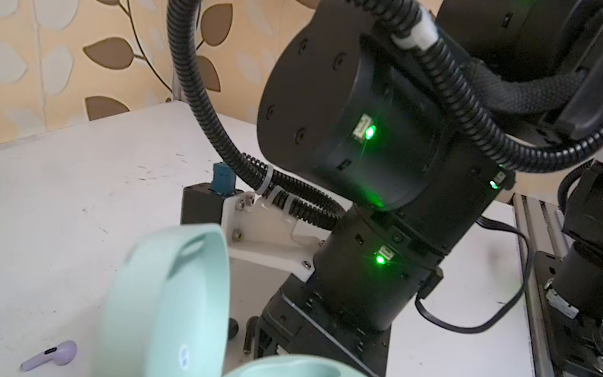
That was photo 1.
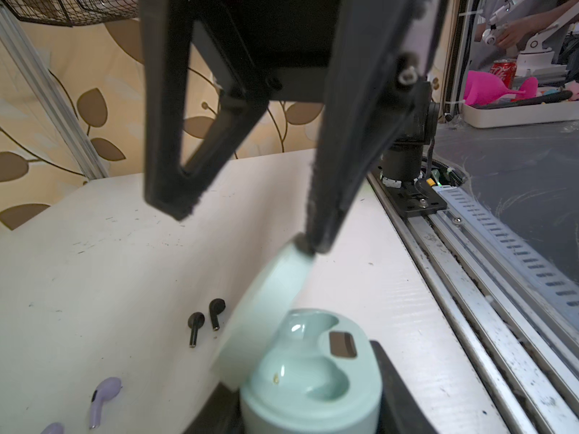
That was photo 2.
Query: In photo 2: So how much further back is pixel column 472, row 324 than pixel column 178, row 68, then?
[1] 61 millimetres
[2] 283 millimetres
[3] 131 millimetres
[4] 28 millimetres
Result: [3]
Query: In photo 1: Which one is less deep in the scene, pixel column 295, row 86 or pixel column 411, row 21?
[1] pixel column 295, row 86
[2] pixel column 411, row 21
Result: [2]
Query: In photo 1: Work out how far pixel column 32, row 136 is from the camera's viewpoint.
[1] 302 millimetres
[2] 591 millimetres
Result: [2]
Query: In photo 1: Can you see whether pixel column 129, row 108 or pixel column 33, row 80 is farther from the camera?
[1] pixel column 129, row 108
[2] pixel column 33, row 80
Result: [1]
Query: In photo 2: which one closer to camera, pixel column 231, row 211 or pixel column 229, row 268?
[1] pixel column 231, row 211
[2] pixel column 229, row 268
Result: [2]
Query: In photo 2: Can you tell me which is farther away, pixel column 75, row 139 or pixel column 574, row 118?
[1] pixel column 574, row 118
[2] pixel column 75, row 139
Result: [2]
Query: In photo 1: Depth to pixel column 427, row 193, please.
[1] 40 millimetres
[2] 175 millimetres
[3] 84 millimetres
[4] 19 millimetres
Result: [2]
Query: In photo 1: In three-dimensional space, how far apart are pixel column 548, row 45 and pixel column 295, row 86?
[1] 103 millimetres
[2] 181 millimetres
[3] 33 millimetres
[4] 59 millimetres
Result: [1]
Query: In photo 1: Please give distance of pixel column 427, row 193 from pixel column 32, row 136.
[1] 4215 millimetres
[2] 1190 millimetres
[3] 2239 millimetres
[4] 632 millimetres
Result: [4]
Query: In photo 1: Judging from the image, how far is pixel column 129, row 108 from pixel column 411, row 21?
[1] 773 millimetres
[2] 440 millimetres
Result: [1]
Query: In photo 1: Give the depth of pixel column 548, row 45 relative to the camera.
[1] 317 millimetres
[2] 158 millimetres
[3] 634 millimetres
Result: [2]
